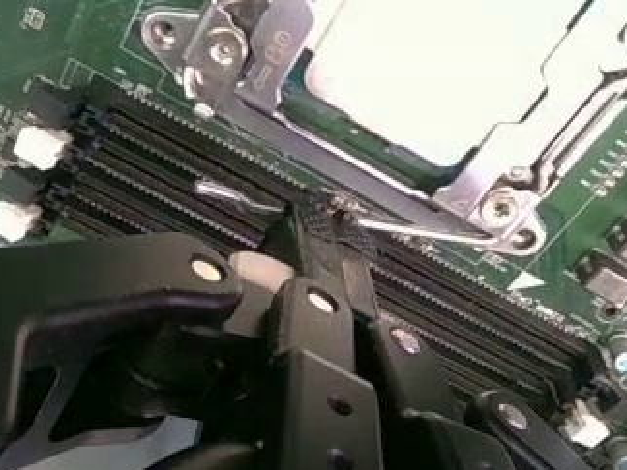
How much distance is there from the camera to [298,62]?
159mm

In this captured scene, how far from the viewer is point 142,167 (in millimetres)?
174

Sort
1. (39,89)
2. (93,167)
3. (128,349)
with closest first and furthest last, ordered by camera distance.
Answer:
(128,349) → (39,89) → (93,167)

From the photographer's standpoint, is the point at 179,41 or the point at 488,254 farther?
the point at 488,254

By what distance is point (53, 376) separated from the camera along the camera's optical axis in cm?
9.1

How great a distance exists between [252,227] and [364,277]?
5.0 cm

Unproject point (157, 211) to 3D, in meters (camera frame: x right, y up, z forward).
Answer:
(-0.037, 0.005, 0.180)

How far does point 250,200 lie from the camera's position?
0.179 metres

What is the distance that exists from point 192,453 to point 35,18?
0.114 m

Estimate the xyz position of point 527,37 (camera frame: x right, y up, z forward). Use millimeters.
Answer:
(41, 38, 154)

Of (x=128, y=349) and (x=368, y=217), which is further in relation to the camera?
(x=368, y=217)

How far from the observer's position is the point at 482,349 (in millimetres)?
199

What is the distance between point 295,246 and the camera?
14.1 cm

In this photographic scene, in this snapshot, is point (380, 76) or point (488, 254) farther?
point (488, 254)

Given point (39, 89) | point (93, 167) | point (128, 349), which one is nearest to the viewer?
point (128, 349)

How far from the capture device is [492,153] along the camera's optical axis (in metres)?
0.166

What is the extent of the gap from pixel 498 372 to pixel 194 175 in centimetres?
9.4

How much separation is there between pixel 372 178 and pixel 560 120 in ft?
0.134

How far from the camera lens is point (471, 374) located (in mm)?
204

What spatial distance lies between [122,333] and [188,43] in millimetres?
82

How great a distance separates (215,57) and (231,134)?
2.0 centimetres

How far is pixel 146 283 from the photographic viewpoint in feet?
0.325

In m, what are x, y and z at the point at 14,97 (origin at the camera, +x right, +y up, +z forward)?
(-0.067, 0.031, 0.169)
